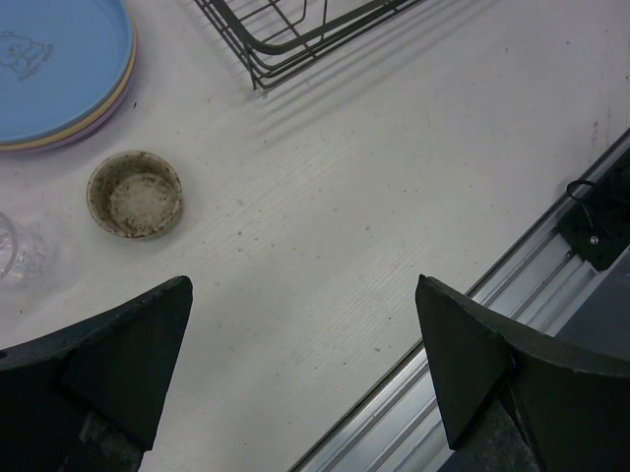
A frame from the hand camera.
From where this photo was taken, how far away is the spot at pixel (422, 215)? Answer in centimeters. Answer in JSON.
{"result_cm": 39.3}

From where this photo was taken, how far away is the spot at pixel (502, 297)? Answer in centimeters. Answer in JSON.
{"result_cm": 39.1}

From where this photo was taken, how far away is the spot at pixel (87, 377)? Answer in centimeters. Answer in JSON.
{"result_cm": 8.5}

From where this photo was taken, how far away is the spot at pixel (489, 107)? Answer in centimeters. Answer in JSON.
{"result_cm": 43.2}

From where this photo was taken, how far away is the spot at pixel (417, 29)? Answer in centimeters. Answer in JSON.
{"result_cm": 43.1}

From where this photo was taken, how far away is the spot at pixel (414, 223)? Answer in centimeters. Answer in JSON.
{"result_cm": 38.9}

